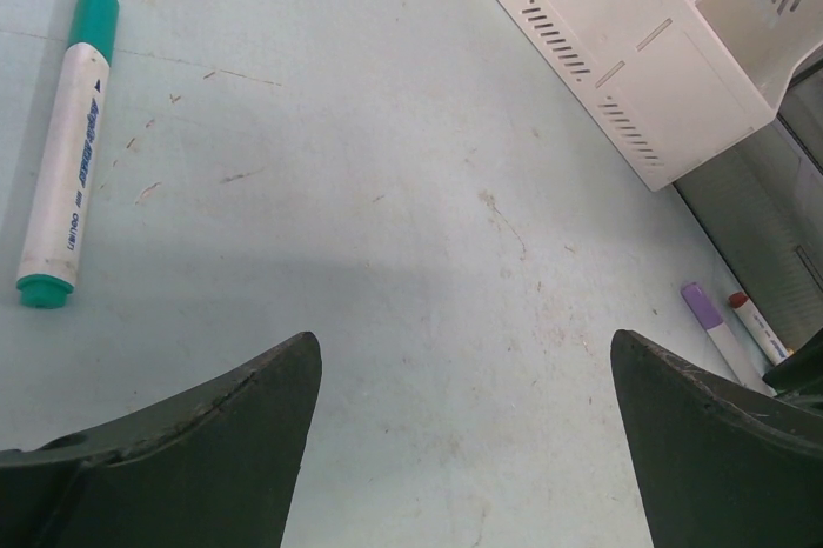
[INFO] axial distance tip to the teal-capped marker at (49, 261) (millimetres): 16
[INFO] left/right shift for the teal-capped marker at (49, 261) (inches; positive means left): +5
